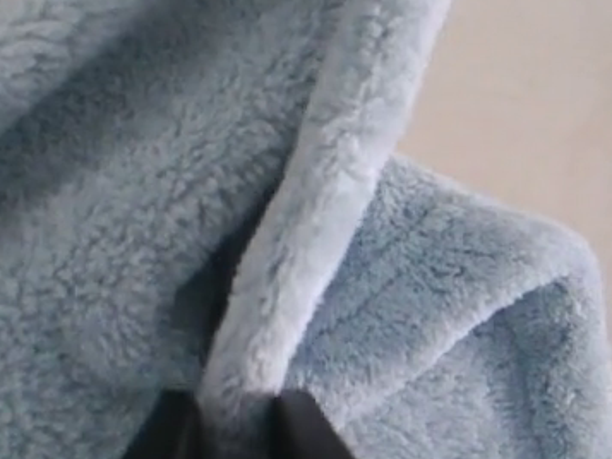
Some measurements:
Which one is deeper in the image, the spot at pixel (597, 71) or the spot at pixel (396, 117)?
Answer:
spot at pixel (597, 71)
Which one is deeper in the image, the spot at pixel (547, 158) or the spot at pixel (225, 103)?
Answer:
spot at pixel (547, 158)
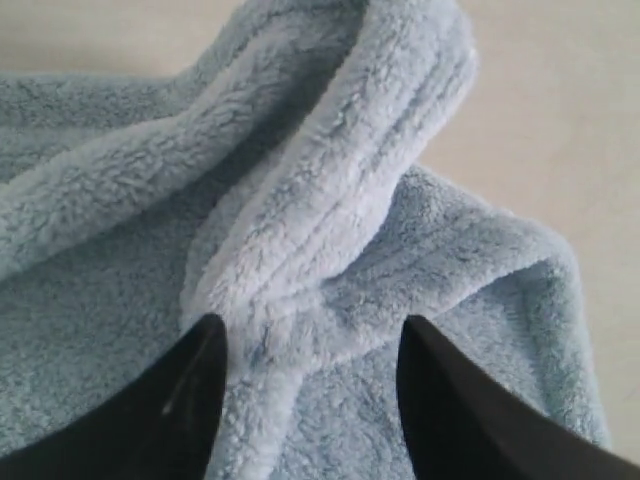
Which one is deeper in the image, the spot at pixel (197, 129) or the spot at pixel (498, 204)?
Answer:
spot at pixel (498, 204)
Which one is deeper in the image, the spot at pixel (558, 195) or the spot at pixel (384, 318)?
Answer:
spot at pixel (558, 195)
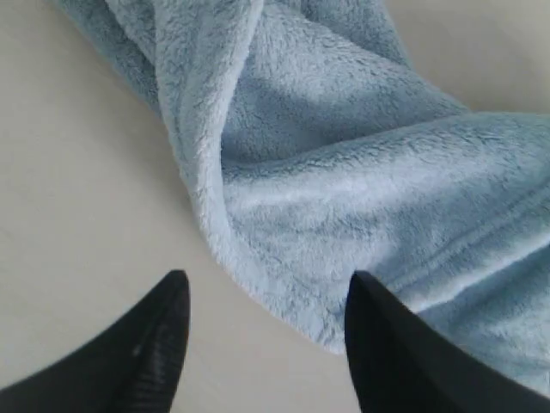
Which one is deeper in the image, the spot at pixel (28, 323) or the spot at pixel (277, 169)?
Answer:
spot at pixel (28, 323)
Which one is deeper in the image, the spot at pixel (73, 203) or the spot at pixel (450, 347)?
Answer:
spot at pixel (73, 203)
